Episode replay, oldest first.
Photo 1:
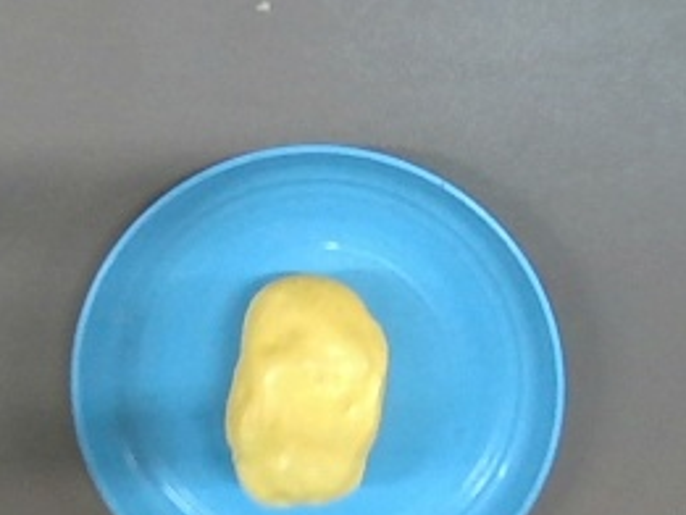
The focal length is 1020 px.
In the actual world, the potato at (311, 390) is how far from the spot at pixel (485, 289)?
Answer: 8.3 cm
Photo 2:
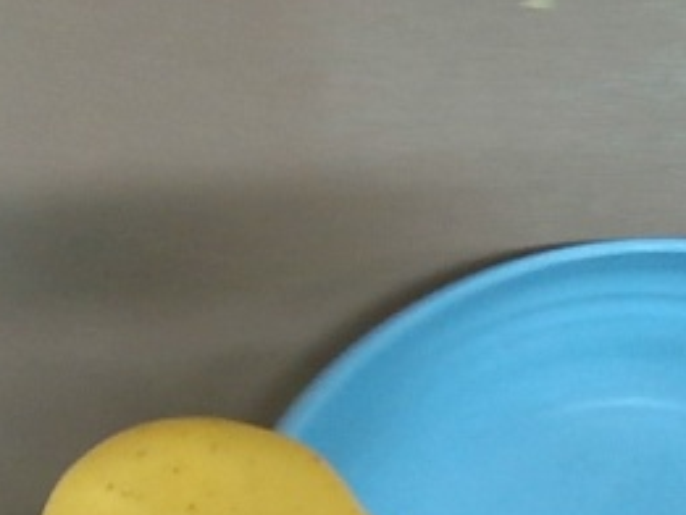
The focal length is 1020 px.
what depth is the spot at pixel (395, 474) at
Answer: 23.7 cm
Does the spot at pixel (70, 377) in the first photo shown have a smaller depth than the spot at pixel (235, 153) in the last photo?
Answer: no
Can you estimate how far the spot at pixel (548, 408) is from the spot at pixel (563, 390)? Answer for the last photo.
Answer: 0.6 cm
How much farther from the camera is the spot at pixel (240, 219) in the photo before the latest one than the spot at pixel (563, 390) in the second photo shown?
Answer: 17.0 cm
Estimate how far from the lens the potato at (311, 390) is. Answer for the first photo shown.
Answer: 36.9 cm
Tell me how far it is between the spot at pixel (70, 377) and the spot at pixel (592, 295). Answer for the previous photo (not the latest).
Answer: 22.0 cm
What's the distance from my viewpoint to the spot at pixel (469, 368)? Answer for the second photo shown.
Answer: 23.3 cm
